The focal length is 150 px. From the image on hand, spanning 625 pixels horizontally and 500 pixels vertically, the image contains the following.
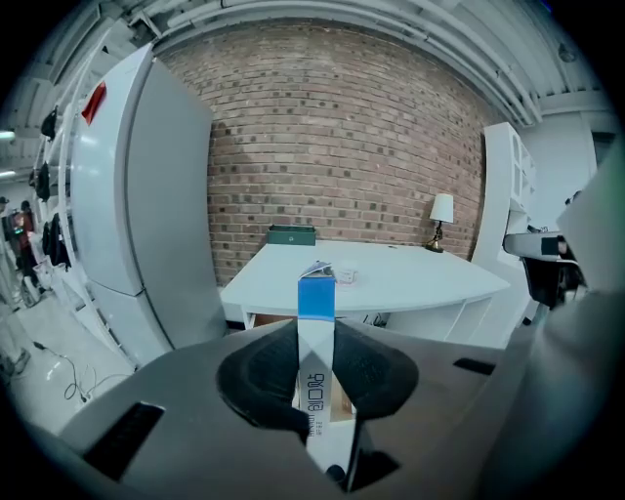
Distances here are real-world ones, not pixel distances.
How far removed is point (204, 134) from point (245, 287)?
898 mm

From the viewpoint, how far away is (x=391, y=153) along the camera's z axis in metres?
0.833

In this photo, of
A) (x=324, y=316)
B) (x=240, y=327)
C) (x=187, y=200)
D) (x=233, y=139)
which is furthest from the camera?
(x=240, y=327)

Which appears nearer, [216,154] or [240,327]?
[216,154]

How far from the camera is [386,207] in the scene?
0.936 metres

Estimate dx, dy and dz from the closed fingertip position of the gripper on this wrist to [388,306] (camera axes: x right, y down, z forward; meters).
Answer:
(0.187, 0.099, 0.237)

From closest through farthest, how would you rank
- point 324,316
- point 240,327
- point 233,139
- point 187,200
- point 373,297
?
point 324,316
point 373,297
point 187,200
point 233,139
point 240,327

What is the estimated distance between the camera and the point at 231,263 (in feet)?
3.185

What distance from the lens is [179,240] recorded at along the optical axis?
1.854 ft

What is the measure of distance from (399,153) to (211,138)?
49.80 inches

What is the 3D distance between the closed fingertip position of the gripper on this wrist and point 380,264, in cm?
58.9

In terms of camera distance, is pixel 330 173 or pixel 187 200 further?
pixel 330 173

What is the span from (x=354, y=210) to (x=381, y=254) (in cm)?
34.2

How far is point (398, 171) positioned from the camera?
0.870 meters

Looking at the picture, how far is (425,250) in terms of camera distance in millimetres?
914

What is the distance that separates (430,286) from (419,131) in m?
1.132

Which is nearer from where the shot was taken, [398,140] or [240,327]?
[398,140]

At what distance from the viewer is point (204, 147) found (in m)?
0.639

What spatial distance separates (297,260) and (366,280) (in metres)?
0.279

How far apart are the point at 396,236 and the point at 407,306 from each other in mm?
778

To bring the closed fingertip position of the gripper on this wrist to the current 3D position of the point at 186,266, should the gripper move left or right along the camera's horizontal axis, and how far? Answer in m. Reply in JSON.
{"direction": "left", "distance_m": 0.662}

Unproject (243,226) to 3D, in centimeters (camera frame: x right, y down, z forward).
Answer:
(-45.1, -14.1, 90.3)

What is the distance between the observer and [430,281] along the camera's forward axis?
1.556 feet

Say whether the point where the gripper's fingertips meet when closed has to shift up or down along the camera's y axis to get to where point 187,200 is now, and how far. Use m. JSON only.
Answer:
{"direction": "up", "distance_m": 0.291}

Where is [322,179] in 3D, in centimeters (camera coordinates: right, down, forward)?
(5.8, -42.0, 85.6)

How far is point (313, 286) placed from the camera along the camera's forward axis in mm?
86

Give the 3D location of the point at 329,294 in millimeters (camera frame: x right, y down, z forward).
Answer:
(10, 28, 86)
